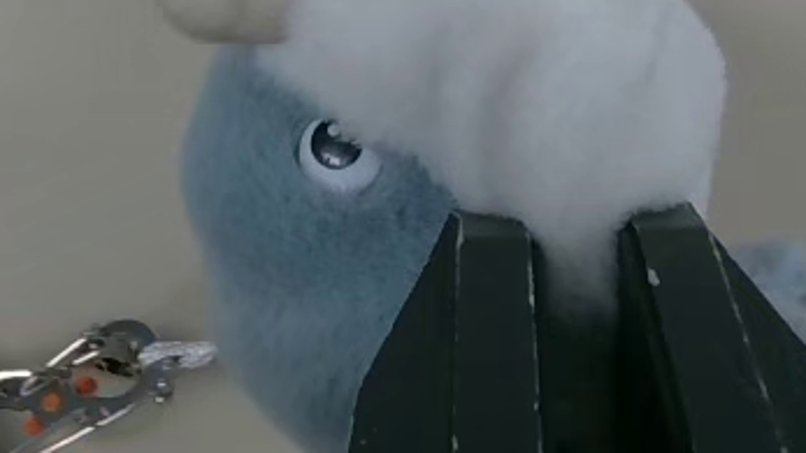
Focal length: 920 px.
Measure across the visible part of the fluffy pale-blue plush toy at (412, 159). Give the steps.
Real size ≈ 6.3 cm
Edge pixels: (194, 220), (722, 74)
Apparent size = √((722 - 194)² + (220 - 74)²) = 548 px
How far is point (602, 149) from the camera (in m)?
0.082
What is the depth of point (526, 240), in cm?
8.1
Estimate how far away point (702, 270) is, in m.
0.077
